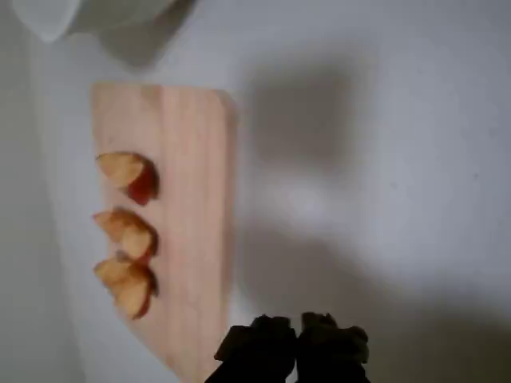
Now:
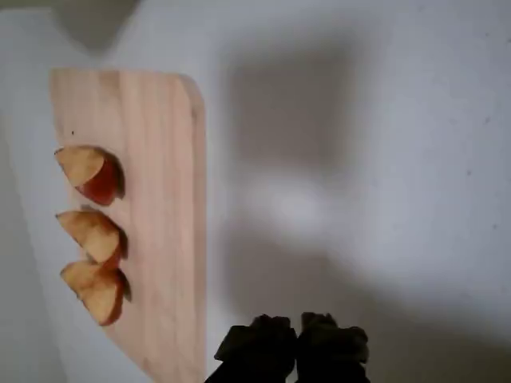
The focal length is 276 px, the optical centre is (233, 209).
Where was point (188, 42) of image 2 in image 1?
[223, 62]
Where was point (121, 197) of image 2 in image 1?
[156, 199]
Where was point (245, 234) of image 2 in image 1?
[268, 231]
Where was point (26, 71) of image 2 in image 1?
[69, 84]
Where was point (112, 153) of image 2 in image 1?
[150, 159]
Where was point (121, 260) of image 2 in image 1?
[152, 257]
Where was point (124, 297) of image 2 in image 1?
[153, 292]
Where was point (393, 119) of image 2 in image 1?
[403, 128]
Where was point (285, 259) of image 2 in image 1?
[305, 254]
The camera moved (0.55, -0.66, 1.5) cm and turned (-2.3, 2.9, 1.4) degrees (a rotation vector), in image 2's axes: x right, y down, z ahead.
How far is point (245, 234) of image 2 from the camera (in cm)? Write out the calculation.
Match in image 1: (268, 231)
Lens distortion: small
Without the rotation = (268, 231) rotated by (2.3, -2.9, -1.4) degrees = (254, 219)
Shift in y = 219 - 234 = -15 px
Pixels from centre = 219 - 209 = 10 px
Depth = (focal length * move down - pixels from centre * move ahead) / shift = (276 * (-0.66) - 10 * 1.5) / (-15) = (-182.16 - 15) / (-15) = -197.16 / (-15) = 13.1 cm
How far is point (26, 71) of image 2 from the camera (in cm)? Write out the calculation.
Match in image 1: (69, 84)
Lens distortion: small
Without the rotation = (69, 84) rotated by (2.3, -2.9, -1.4) degrees = (43, 70)
Shift in x = 43 - 26 = 17 px
Pixels from centre = 43 - 233 = -190 px
Depth = (focal length * move right - pixels from centre * move ahead) / shift = (276 * 0.55 - (-190) * 1.5) / 17 = (151.8 - (-285)) / 17 = 436.8 / 17 = 25.7 cm
